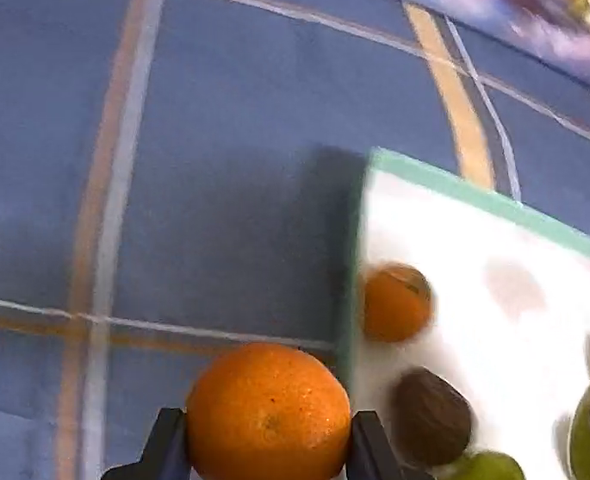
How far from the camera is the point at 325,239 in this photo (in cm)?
25.2

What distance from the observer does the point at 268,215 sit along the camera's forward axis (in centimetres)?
24.6

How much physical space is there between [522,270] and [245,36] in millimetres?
215

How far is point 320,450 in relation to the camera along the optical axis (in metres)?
0.102

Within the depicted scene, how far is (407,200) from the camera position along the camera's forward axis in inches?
10.83

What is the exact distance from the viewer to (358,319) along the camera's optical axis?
0.206 m

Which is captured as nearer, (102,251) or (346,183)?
(102,251)

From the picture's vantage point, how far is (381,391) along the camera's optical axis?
22.2cm

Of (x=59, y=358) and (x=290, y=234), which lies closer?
(x=59, y=358)

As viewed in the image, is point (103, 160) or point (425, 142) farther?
point (425, 142)

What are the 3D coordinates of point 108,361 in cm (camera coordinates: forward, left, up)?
(18.8, 7.0, -4.5)

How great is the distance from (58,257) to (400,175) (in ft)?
0.547

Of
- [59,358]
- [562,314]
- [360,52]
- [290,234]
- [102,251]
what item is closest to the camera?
[59,358]

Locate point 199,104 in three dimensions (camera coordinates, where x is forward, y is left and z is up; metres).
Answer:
(0.261, 0.048, 0.069)

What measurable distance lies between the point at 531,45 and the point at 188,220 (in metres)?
0.384

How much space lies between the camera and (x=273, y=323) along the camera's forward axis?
22.2 centimetres

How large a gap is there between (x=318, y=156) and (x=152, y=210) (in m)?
0.094

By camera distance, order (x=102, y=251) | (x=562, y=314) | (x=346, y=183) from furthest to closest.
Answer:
(x=562, y=314)
(x=346, y=183)
(x=102, y=251)

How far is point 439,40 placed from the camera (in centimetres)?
38.7

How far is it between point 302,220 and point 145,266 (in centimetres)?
7.9

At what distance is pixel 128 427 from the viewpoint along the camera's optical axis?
0.586ft

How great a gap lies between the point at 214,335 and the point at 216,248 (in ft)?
0.130

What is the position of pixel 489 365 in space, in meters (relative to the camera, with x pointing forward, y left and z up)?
(0.253, -0.100, -0.063)
